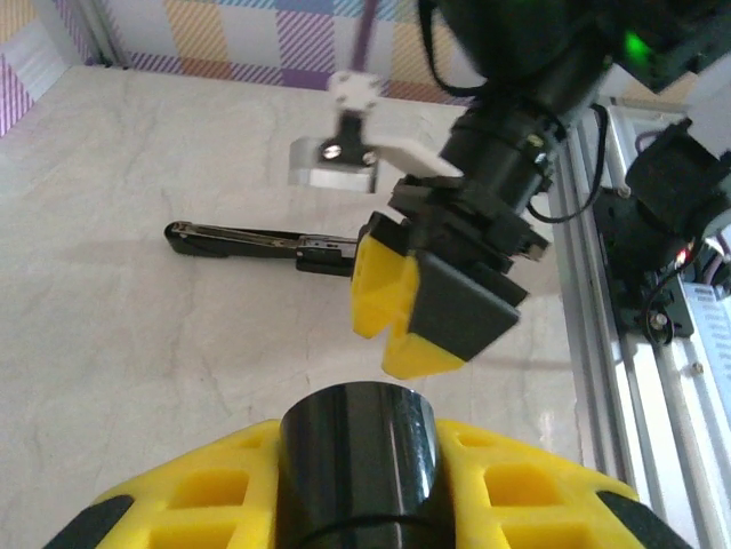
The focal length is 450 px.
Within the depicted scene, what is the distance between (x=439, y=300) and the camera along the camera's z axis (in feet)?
0.66

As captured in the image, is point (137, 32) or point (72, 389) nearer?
point (72, 389)

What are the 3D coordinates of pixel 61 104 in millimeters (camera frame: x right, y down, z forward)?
(-421, -242, 627)

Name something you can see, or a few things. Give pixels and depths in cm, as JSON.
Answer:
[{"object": "dark bar", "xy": [240, 239], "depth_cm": 45.5}]

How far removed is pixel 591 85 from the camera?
22.9 cm

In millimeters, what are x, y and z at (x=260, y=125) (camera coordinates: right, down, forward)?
(-134, -205, 611)

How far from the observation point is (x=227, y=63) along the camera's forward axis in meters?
0.74

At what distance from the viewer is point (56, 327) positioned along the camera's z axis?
16.58 inches

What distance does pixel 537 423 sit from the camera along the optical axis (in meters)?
0.38

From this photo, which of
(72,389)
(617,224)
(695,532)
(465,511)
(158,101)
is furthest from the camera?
(158,101)

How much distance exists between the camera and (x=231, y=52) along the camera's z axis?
0.72 m

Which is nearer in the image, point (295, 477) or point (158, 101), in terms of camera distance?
point (295, 477)

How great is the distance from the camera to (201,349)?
41.2cm

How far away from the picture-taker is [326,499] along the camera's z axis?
2.53 inches

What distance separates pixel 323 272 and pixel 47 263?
0.29m

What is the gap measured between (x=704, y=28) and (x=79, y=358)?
49.0 centimetres

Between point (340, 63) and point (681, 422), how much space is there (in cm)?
64.2

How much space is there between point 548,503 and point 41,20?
0.83m
